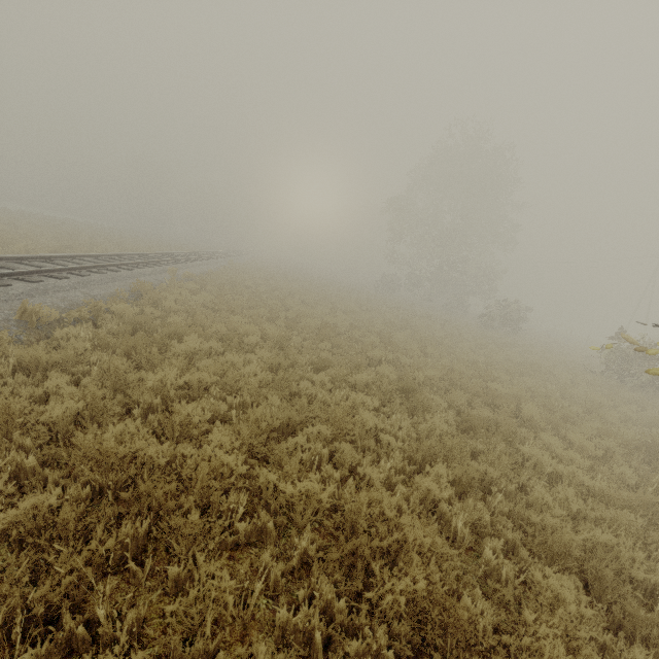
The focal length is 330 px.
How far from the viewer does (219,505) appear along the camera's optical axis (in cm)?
367

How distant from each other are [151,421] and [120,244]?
924 inches

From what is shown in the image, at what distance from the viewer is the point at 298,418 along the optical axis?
5.58 m

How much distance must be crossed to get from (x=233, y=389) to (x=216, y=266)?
21.1 meters

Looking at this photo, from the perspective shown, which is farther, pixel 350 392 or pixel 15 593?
pixel 350 392

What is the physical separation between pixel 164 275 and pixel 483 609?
16738mm

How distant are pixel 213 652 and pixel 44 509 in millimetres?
2053

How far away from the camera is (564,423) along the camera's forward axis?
8.73m

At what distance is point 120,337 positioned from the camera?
287 inches

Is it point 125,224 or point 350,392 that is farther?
point 125,224

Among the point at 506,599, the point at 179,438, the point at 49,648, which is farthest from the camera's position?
the point at 179,438

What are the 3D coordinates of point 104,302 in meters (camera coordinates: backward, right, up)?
(-9.73, -6.65, 0.81)

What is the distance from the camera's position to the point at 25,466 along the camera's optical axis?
361cm

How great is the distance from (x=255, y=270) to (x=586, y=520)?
95.3 feet

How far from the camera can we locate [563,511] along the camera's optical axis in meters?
4.90

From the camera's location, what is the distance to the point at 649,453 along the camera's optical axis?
8.41m

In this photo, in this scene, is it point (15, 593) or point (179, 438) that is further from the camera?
point (179, 438)

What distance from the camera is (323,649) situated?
9.27 feet

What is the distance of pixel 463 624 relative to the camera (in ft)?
8.89

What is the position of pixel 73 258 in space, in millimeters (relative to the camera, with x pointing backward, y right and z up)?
(-13383, -10393, 2865)

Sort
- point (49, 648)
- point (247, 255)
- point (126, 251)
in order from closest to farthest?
point (49, 648) → point (126, 251) → point (247, 255)

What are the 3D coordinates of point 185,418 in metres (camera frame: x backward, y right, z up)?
(-4.80, -2.09, -1.30)
